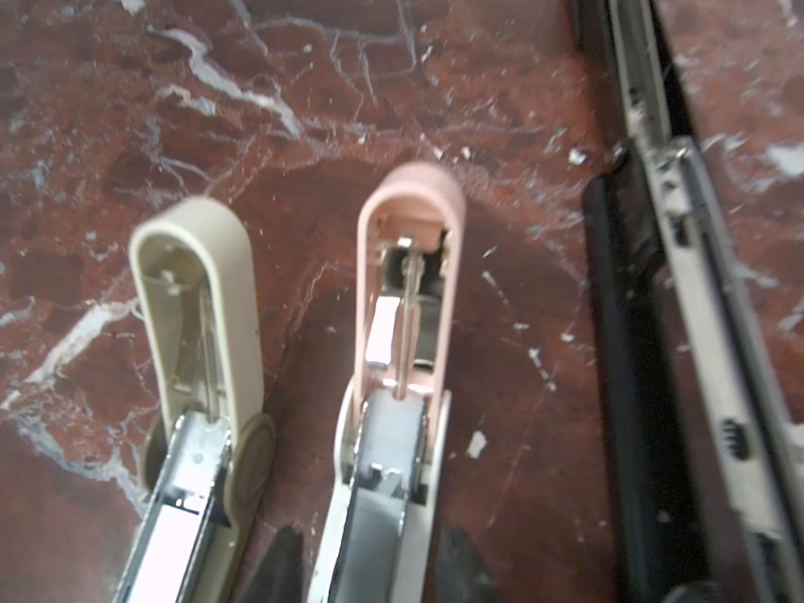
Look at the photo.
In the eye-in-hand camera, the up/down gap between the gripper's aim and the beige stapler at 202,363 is 0.012 m up.
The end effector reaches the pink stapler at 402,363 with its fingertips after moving 0.011 m right, 0.013 m up and 0.039 m forward.
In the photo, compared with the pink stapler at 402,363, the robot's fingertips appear lower.
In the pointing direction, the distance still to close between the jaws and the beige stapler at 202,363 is 0.041 m.
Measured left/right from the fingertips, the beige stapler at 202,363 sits 0.041 m left.
